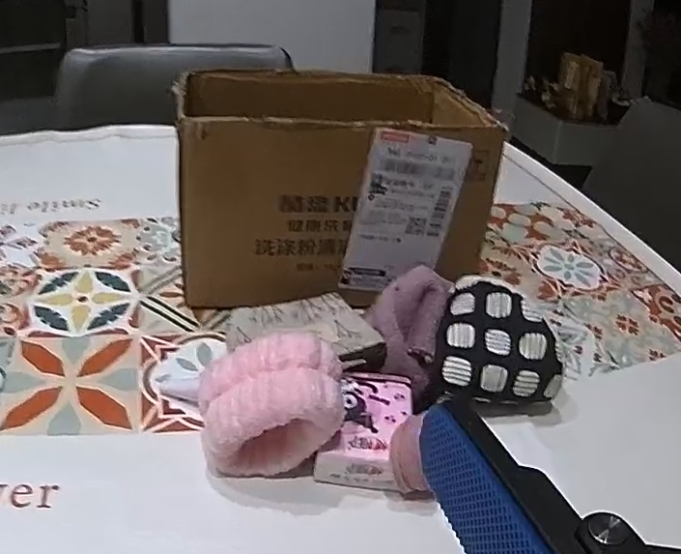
Relative to the camera, is the point at x=127, y=69 nearer than the point at x=633, y=84? Answer yes or no.
Answer: Yes.
Quick one: depth of the point at x=451, y=539? Roughly is fine.
Answer: 29 centimetres.
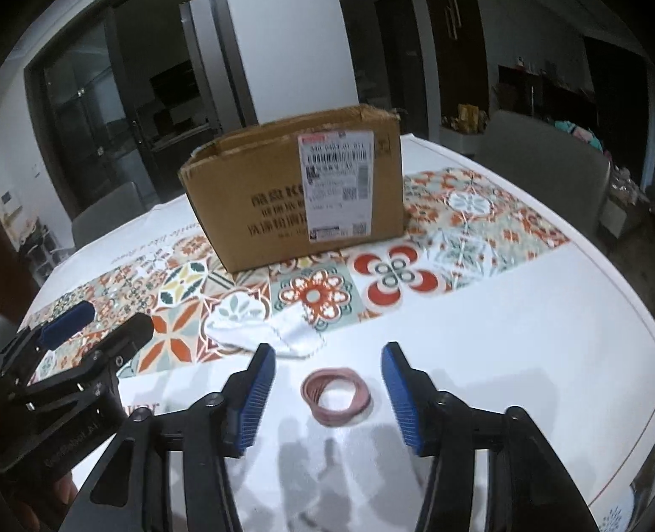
Relative to the camera, is the point at x=269, y=424 nearer than the point at x=419, y=74? Answer yes or no.
Answer: Yes.
Quick one: depth of the point at x=191, y=471? Roughly is fine.
Answer: 4 centimetres.
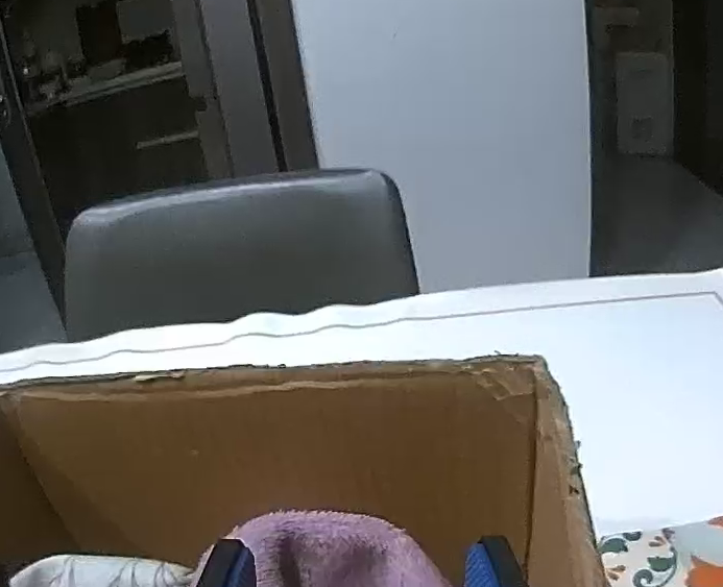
Relative to the camera, is the point at x=515, y=299 nearer than the point at x=231, y=508? Answer yes or no.
Answer: No.
Quick one: depth of the point at x=465, y=9? Roughly is fine.
Answer: 119 centimetres.
